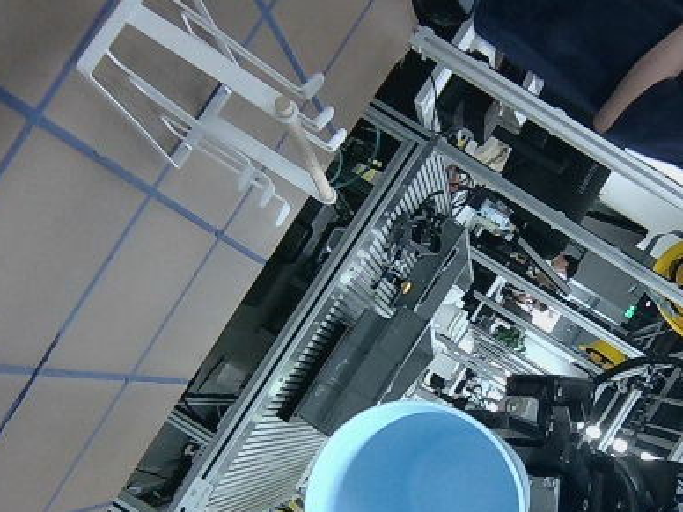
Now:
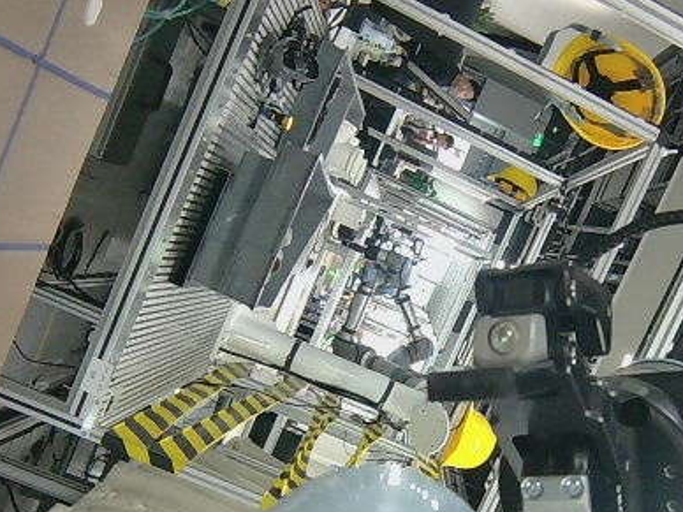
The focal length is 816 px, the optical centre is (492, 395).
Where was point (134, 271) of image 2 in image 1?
[249, 404]
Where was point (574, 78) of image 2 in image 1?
[672, 277]
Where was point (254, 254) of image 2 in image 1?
[357, 399]
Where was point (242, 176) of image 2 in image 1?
[358, 330]
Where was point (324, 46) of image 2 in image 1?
[447, 222]
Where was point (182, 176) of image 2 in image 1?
[307, 326]
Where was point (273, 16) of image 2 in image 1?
[409, 199]
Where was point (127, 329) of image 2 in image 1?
[232, 455]
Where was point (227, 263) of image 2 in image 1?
[332, 404]
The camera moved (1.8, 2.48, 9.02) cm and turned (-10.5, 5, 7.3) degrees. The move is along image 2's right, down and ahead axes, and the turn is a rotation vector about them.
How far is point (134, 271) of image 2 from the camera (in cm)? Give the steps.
In image 1: (249, 404)
Lens distortion: small
With the camera's turn undone = (249, 404) rotated by (10.5, -5, -7.3) degrees = (159, 288)
Disparity in x = 159 - 134 = 25 px
Pixels from centre = 159 - 492 = -333 px
Depth = (focal length * move right - pixels from centre * move ahead) / disparity = (816 * 1.8 - (-333) * 9.02) / 25 = (1468.8 - (-3003.66)) / 25 = 4472.46 / 25 = 178.9 cm
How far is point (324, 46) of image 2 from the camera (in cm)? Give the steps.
In image 1: (447, 222)
Lens distortion: small
With the camera's turn undone = (447, 222) rotated by (10.5, -5, -7.3) degrees = (337, 68)
Disparity in y = 68 - 46 = 22 px
Pixels from centre = 68 - 395 = -327 px
Depth = (focal length * move down - pixels from centre * move ahead) / disparity = (816 * 2.48 - (-327) * 9.02) / 22 = (2023.68 - (-2949.54)) / 22 = 4973.22 / 22 = 226.1 cm
